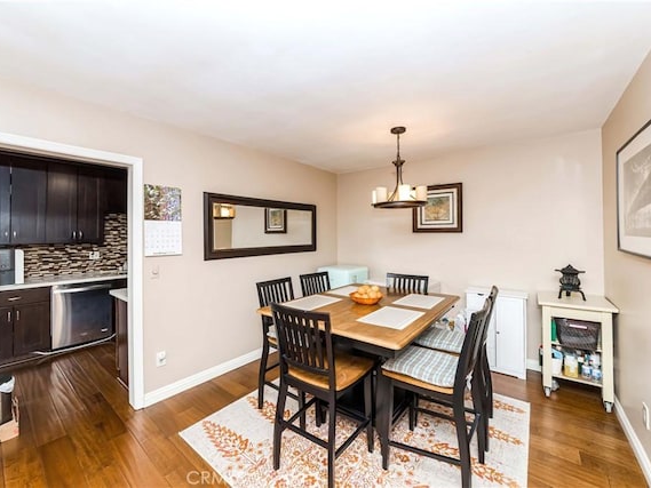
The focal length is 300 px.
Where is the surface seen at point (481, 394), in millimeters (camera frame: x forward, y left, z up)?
(1862, -953, -925)

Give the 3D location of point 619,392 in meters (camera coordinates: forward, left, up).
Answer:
(2.36, -2.26, -1.15)

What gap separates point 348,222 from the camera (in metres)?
4.63

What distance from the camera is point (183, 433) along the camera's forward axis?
2148 millimetres

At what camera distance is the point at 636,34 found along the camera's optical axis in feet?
5.04

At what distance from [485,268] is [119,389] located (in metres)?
3.93

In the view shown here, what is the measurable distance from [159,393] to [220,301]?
94 cm

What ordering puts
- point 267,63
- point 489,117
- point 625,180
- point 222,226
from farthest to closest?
point 222,226, point 489,117, point 625,180, point 267,63

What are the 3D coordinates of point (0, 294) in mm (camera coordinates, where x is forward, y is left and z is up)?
(3132, 3432, -530)

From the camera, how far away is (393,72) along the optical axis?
184cm

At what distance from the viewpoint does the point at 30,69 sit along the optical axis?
5.78 ft

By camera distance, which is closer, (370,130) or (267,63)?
(267,63)

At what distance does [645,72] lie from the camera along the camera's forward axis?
1.75 meters

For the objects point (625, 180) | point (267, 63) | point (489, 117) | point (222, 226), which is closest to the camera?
point (267, 63)

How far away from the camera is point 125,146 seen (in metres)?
2.37

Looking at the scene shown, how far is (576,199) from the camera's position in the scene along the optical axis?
9.69ft

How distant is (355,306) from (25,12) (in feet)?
8.01

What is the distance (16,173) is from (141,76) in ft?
8.91

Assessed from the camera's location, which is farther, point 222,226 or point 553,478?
point 222,226

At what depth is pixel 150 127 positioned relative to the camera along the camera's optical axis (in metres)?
2.53

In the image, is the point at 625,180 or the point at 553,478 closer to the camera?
the point at 553,478

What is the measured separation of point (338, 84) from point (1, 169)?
3777 millimetres

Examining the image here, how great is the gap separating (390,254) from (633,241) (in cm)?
248
